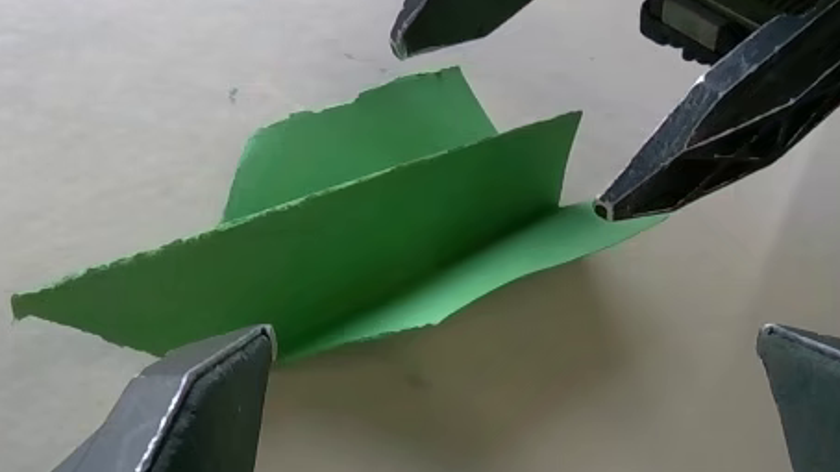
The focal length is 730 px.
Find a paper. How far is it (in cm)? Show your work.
Position in the image: (382, 211)
Edges: (100, 335), (577, 126)
Apparent size = sqrt((577 - 100)**2 + (335 - 126)**2) = 521 px
Actual size ~ 11.9 cm
Distance from the camera = focal length * actual size / apparent size = 730 * 11.9 / 521 = 16.7 cm
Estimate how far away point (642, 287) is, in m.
0.22
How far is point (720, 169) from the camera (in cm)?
14.8
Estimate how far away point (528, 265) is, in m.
0.18
